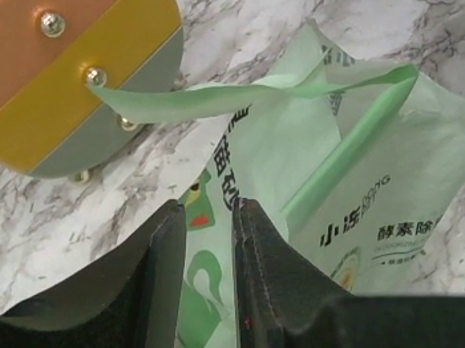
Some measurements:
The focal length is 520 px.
Suppose the gripper picks items starting from the bottom of the frame and working up. Which of the green strip or the cylinder near (29, 39) does it pick second?
Answer:
the cylinder
If this photo were printed on thin paper and viewed through the back against a light, would the cylinder near (29, 39) appear to the left or right of the green strip?
Answer:
right
If we want the green strip and the cylinder near (29, 39) less likely to touch, which way should the cylinder near (29, 39) be nudged sideways in the picture, left or right?
Answer:
left
After applying np.flipud to the image, which would appear lower, the cylinder near (29, 39) or the green strip?
Answer:
the cylinder
